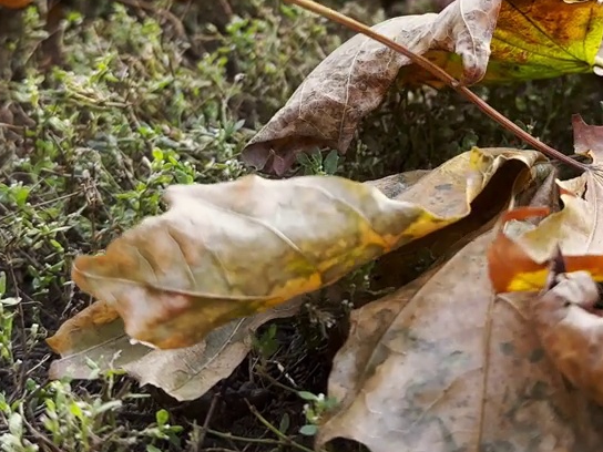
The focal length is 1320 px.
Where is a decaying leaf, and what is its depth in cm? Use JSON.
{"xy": [273, 240], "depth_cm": 22.3}
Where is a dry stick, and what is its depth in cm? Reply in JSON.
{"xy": [396, 47], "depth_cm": 25.9}
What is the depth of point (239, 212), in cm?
22.3
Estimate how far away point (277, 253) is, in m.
0.223
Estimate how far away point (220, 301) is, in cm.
22.3
